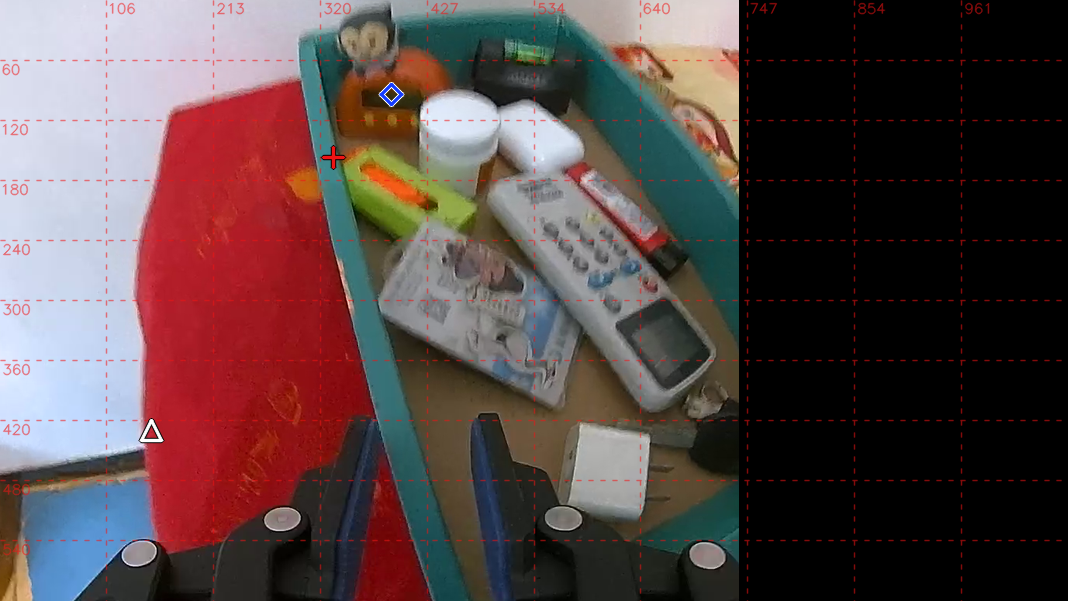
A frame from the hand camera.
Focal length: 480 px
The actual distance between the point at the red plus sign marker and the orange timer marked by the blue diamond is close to 3.2 in.
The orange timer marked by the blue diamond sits 9.8 in from the camera.
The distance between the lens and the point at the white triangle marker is 7.7 in.
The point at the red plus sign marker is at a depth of 7.8 in.
